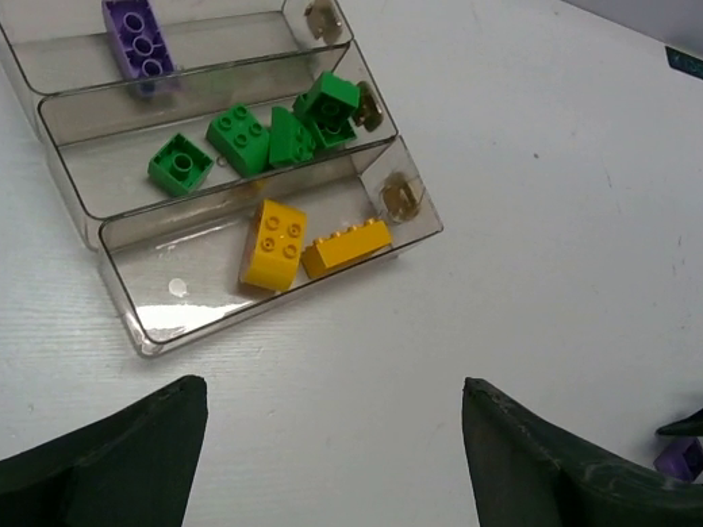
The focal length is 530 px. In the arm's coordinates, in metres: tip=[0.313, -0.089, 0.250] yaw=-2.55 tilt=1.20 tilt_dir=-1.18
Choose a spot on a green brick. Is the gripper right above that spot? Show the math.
Green brick: at (294, 147)
Going straight down, the gripper lands at: (182, 438)
Gap right in the picture: about 0.055 m
Gap up in the picture: about 0.211 m
Picture right, in the arm's axes = (cos(yaw), sin(yaw)) = (cos(-2.55), sin(-2.55)) = (-0.830, -0.558)
Picture up, in the arm's axes = (-sin(yaw), cos(yaw)) = (0.558, -0.830)
Move = gap right * picture right + gap up * picture up = 0.055 * (-0.830, -0.558) + 0.211 * (0.558, -0.830) = (0.072, -0.206) m
Target = tip + move = (0.313, -0.089) + (0.072, -0.206) = (0.385, -0.295) m
Length of the move = sqrt(0.072^2 + (-0.206)^2) = 0.218 m
Lined up (within 0.02 m)? 0.218 >= 0.02, so no
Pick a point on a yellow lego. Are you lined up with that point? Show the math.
Yellow lego: at (275, 239)
Going straight down, the gripper lands at: (182, 438)
Gap right in the picture: about 0.042 m
Gap up in the picture: about 0.133 m
Picture right, in the arm's axes = (cos(yaw), sin(yaw)) = (cos(-2.55), sin(-2.55)) = (-0.830, -0.558)
Picture up, in the arm's axes = (-sin(yaw), cos(yaw)) = (0.558, -0.830)
Move = gap right * picture right + gap up * picture up = 0.042 * (-0.830, -0.558) + 0.133 * (0.558, -0.830) = (0.039, -0.134) m
Target = tip + move = (0.313, -0.089) + (0.039, -0.134) = (0.352, -0.223) m
Length of the move = sqrt(0.039^2 + (-0.134)^2) = 0.140 m
Lined up (within 0.02 m)? 0.140 >= 0.02, so no
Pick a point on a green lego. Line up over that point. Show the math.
Green lego: at (179, 168)
Going straight down, the gripper lands at: (182, 438)
Gap right in the picture: about -0.022 m
Gap up in the picture: about 0.187 m
Picture right, in the arm's axes = (cos(yaw), sin(yaw)) = (cos(-2.55), sin(-2.55)) = (-0.830, -0.558)
Picture up, in the arm's axes = (-sin(yaw), cos(yaw)) = (0.558, -0.830)
Move = gap right * picture right + gap up * picture up = -0.022 * (-0.830, -0.558) + 0.187 * (0.558, -0.830) = (0.123, -0.143) m
Target = tip + move = (0.313, -0.089) + (0.123, -0.143) = (0.436, -0.232) m
Length of the move = sqrt(0.123^2 + (-0.143)^2) = 0.189 m
Lined up before moving (within 0.02 m)? 0.189 >= 0.02, so no
